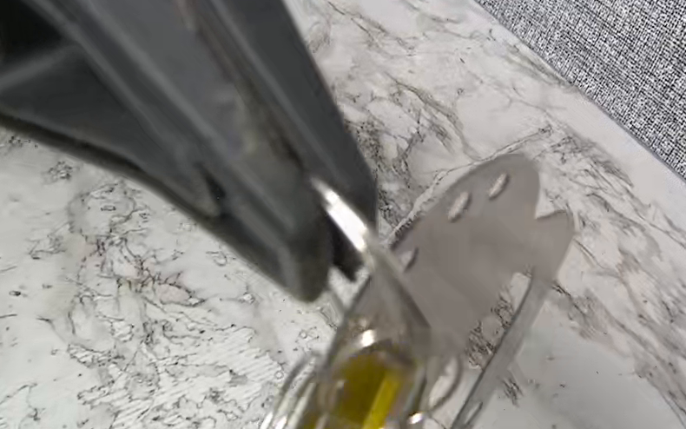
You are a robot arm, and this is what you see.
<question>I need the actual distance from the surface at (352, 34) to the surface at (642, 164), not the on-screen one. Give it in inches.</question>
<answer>13.8</answer>
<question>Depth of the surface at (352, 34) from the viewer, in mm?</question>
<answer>671</answer>
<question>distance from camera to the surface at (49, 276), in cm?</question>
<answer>41.4</answer>
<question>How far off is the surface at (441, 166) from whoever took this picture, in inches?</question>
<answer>20.9</answer>
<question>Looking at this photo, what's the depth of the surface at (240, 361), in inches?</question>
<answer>15.0</answer>
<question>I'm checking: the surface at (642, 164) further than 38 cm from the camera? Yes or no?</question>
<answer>Yes</answer>
